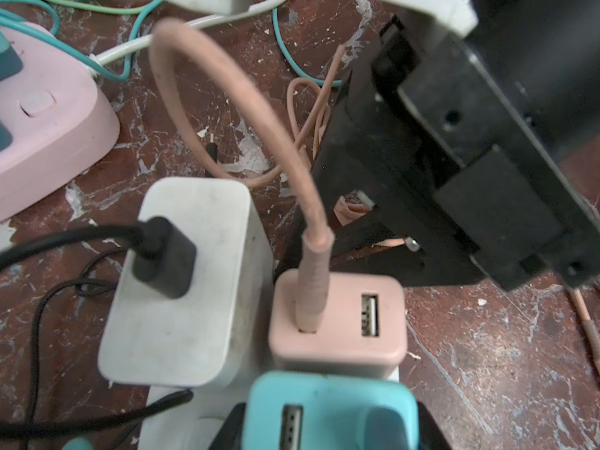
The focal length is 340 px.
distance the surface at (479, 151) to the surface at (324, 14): 25.5 cm.
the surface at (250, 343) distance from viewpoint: 10.6 cm.
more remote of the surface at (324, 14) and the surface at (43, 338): The surface at (324, 14).
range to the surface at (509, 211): 6.7 cm.
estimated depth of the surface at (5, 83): 20.2 cm.
